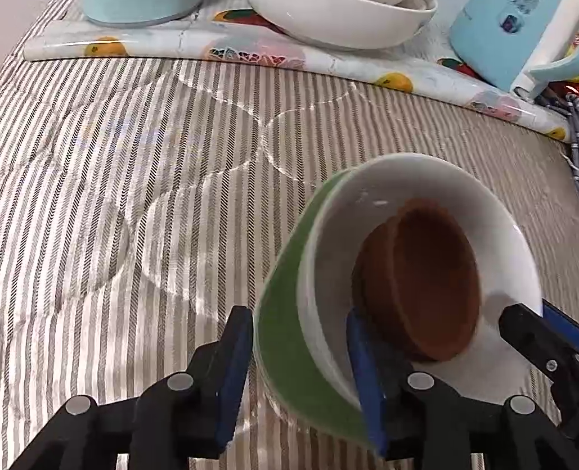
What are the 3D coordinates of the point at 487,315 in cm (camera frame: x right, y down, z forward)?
(10.0, 4.2, 15.2)

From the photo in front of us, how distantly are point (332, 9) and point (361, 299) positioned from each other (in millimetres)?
205

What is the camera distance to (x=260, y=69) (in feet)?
0.84

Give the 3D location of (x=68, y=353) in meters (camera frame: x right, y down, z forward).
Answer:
(-0.115, 0.062, 0.146)

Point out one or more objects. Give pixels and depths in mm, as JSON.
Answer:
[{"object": "white bowl", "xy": [502, 243], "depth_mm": 151}, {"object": "green plate", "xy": [288, 344], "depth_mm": 135}]

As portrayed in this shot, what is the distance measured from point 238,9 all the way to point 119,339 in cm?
30.9

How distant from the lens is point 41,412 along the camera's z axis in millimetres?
128

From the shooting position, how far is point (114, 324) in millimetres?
160

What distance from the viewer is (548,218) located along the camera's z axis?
0.894 feet

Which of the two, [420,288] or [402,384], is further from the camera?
[420,288]

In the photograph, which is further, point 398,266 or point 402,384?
point 398,266

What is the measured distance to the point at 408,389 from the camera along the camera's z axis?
2.91 inches

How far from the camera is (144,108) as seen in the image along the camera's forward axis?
21.8 cm

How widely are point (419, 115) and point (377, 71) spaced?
5.4 centimetres

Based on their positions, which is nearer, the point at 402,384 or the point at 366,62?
the point at 402,384

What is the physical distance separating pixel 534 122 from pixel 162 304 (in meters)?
0.40

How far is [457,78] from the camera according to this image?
0.28 meters

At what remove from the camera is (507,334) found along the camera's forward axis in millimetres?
133
